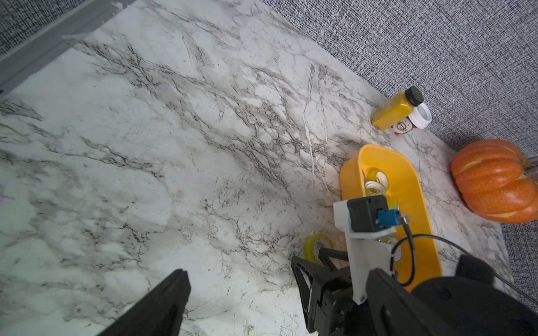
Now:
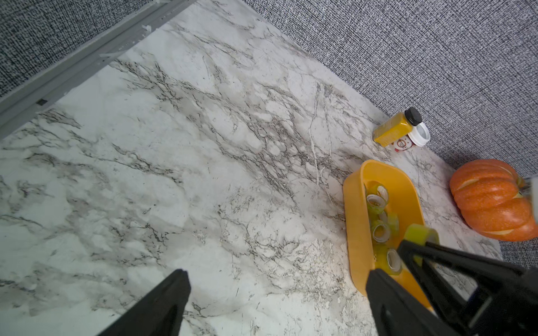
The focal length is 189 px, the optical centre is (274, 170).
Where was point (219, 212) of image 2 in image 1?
[206, 207]
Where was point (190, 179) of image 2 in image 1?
[172, 172]
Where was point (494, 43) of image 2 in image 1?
[502, 12]
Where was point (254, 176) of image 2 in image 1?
[243, 166]
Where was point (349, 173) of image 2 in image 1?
[347, 159]
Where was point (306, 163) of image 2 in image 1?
[300, 150]
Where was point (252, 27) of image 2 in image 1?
[237, 2]
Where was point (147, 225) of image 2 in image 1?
[125, 225]
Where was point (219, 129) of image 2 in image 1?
[203, 117]
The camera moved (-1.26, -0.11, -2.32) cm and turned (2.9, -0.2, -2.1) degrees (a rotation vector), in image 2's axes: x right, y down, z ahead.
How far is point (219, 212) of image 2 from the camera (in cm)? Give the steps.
Same point in image 1: (206, 207)
Lens distortion: small
Corrected for the turn = (206, 207) rotated by (-2.9, 0.2, 2.1) degrees = (205, 214)
Shift in x = 205 - 219 = -14 px
Pixels from centre = 205 - 274 = -69 px
Depth = (focal length × move right - pixels from centre × move ahead) / shift = (189 × (-1.26) - (-69) × (-2.32)) / (-14) = (-238.14 - 160.08) / (-14) = -398.22 / (-14) = 28.4 cm
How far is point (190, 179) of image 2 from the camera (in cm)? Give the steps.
Same point in image 1: (172, 172)
Lens distortion: small
Corrected for the turn = (172, 172) rotated by (-2.9, 0.2, 2.1) degrees = (173, 178)
Shift in x = 173 - 190 = -17 px
Pixels from centre = 173 - 274 = -101 px
Depth = (focal length × move right - pixels from centre × move ahead) / shift = (189 × (-1.26) - (-101) × (-2.32)) / (-17) = (-238.14 - 234.32) / (-17) = -472.46 / (-17) = 27.8 cm
